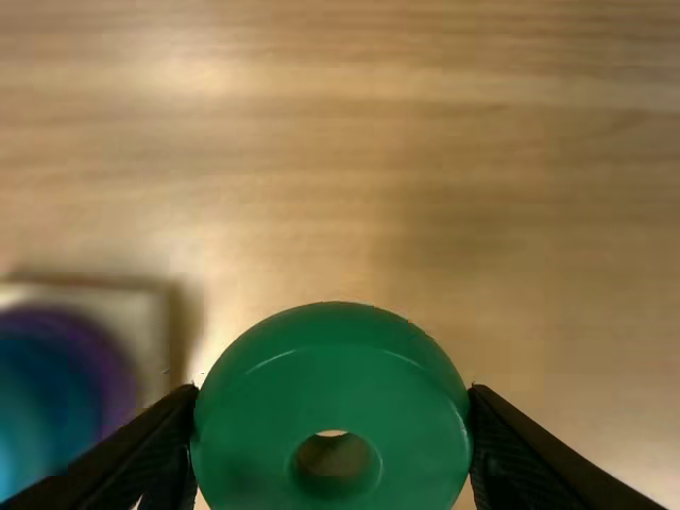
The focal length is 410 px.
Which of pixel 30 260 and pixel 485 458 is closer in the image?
pixel 485 458

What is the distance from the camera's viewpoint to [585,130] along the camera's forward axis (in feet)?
0.548

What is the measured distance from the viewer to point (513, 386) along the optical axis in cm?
18.6

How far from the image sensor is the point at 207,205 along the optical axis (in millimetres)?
183

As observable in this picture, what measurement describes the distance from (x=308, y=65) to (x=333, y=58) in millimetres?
10

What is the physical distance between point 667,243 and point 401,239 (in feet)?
0.367

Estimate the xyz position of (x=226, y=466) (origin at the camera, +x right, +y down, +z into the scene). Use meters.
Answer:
(-0.021, 0.042, 0.081)

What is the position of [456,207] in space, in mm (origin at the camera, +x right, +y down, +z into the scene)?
(52, -21, 176)

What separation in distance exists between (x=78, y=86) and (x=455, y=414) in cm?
19.8

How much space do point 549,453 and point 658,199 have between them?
15.8 centimetres

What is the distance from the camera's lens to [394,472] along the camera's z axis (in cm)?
8.3

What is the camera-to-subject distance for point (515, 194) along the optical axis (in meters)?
0.173

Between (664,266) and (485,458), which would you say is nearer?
(485,458)

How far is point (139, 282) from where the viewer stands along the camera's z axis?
0.191m

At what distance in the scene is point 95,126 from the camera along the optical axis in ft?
0.594

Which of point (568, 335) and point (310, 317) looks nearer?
point (310, 317)

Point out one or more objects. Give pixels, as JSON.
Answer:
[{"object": "dark green ring", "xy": [267, 404]}]

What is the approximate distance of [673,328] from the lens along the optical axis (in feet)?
0.581
